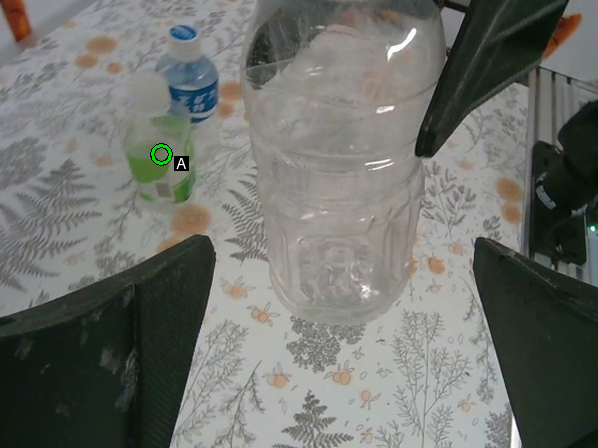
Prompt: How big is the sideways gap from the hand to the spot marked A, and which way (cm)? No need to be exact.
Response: left by 16 cm

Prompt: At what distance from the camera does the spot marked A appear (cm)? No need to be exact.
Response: about 38 cm

